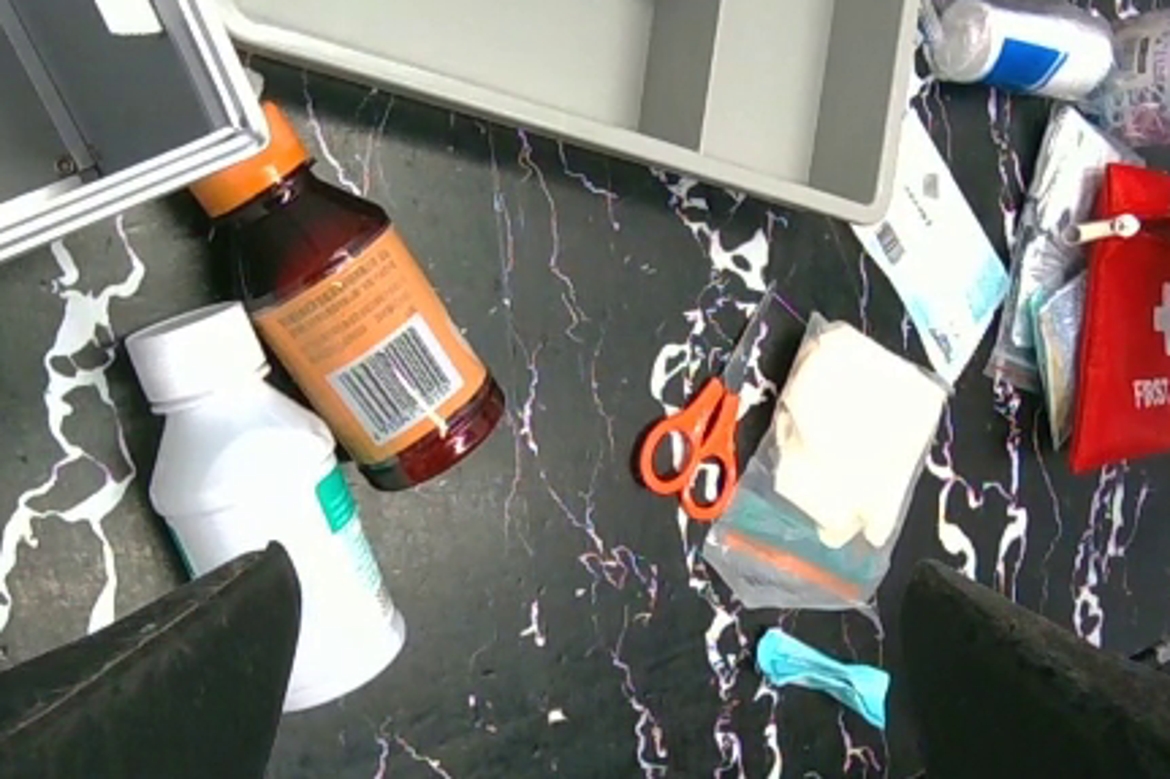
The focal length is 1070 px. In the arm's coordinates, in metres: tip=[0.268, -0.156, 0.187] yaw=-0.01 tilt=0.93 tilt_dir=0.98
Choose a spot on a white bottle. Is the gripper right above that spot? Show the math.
White bottle: pixel (248, 473)
Spot straight below the gripper: (277, 458)
Error right in the image ~ -0.007 m
Error up in the image ~ -0.003 m
Image right, in the arm's axes = (cos(yaw), sin(yaw)) = (cos(-0.01), sin(-0.01)) = (1.000, -0.010)
Image up, in the arm's axes = (-sin(yaw), cos(yaw)) = (0.010, 1.000)
Move = error right * image right + error up * image up = -0.007 * (1.000, -0.010) + (-0.003) * (0.010, 1.000) = (-0.007, -0.003) m
New position = tip + move = (0.268, -0.156) + (-0.007, -0.003) = (0.261, -0.159) m
Length of the move = sqrt((-0.007)**2 + (-0.003)**2) = 0.008 m
Lined up (within 0.02 m)? 0.008 < 0.02, so yes
